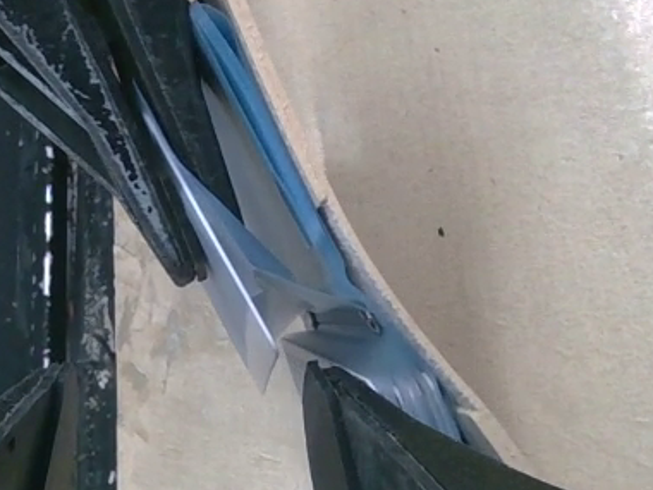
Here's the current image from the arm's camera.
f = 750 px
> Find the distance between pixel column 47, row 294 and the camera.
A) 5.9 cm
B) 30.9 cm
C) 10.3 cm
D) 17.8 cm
B
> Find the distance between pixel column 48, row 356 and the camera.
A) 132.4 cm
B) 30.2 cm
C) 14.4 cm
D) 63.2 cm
B
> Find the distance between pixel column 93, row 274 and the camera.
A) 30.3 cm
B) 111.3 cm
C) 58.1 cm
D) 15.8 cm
A
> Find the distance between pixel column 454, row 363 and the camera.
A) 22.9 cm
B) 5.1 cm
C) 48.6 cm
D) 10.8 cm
A
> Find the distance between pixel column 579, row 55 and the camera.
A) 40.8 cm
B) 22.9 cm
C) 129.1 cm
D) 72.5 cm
B
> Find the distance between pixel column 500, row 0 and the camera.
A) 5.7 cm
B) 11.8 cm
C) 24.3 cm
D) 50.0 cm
C
